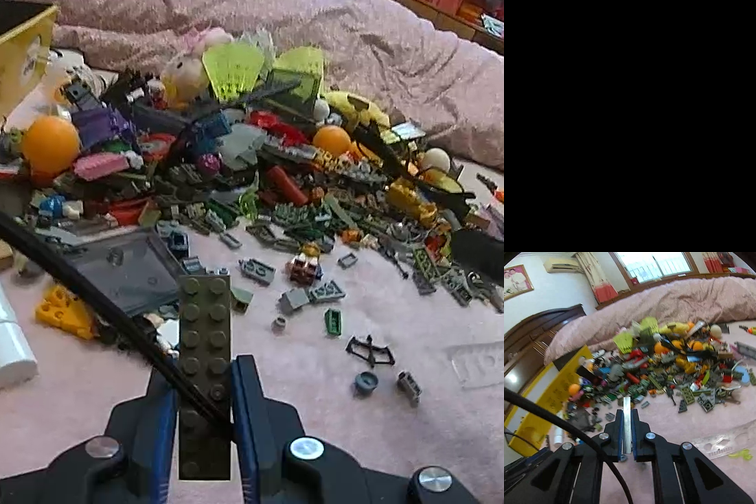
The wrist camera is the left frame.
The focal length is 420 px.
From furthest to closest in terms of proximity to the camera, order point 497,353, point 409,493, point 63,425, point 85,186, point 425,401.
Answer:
point 497,353, point 85,186, point 425,401, point 63,425, point 409,493

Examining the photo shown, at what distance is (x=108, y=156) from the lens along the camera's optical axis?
0.251 m

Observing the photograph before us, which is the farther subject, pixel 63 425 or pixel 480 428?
pixel 480 428

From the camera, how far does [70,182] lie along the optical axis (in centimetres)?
24.4

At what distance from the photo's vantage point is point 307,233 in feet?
1.013

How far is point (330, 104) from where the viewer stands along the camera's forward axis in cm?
45.7

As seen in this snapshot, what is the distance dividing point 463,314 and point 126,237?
0.259 m

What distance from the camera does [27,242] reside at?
0.065 metres

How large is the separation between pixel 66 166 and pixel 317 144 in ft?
0.821

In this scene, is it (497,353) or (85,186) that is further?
(497,353)

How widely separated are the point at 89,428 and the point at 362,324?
6.79 inches

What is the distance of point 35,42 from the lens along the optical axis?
340mm

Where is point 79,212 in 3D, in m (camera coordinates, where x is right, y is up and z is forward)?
(-0.101, 0.024, 0.233)

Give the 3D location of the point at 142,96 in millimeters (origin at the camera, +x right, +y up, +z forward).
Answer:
(-98, 145, 363)

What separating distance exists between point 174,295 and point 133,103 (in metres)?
0.181

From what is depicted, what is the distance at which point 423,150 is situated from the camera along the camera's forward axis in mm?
570

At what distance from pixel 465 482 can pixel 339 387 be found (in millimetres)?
97

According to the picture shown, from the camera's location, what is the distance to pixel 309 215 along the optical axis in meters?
0.325

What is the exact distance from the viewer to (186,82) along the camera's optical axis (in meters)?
0.421

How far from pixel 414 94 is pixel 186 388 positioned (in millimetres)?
685

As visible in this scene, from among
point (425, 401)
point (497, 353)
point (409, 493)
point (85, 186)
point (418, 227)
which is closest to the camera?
point (409, 493)

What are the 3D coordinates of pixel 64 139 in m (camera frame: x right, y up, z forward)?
(-0.122, 0.075, 0.251)

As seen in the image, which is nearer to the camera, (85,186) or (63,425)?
(63,425)
